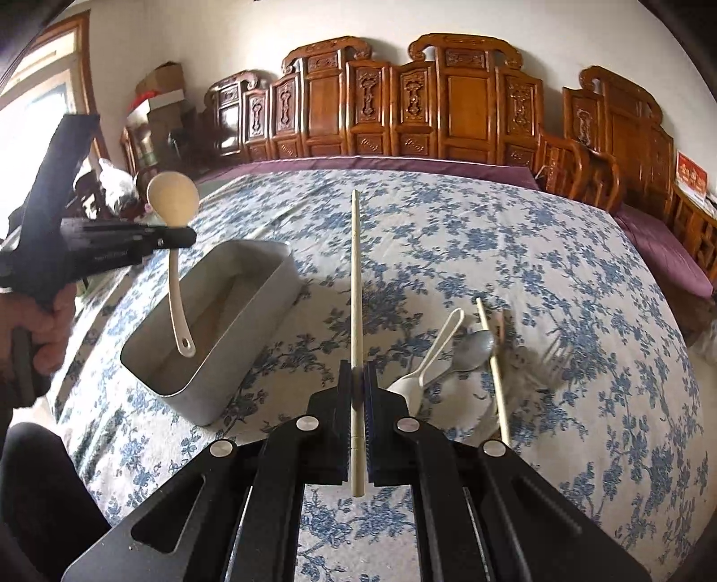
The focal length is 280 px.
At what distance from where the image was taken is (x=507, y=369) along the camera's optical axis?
0.212 meters

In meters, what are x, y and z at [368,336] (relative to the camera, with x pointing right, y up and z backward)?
(0.010, -0.033, -0.259)

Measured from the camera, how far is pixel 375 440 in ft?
0.230

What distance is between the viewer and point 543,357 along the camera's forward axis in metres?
0.213

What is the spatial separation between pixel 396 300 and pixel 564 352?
0.188 m

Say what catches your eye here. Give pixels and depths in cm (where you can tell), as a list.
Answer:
- white spoon (421, 371): 22.3 cm
- metal spoon (472, 352): 22.4 cm
- wooden chopstick (356, 278)
- blue-flowered cloth (493, 233): 37.4 cm
- bin (251, 331): 23.7 cm
- metal fork (551, 358): 21.1 cm

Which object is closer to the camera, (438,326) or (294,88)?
(438,326)

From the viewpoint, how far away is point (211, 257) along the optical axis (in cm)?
31.1

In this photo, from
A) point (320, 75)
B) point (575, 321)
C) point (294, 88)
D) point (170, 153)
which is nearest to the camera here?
point (575, 321)

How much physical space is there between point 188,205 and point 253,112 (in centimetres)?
159.0

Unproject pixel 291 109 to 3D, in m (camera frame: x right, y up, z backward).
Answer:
(-0.356, 1.052, -1.209)

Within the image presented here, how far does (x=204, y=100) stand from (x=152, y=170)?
0.622m

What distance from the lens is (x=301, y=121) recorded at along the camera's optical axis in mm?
1225

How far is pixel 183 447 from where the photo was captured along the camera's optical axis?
7.15 inches

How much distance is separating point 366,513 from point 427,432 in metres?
0.129

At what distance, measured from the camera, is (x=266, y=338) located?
0.857ft

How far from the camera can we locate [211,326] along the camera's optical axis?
0.947 ft

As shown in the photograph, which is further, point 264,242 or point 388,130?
point 388,130
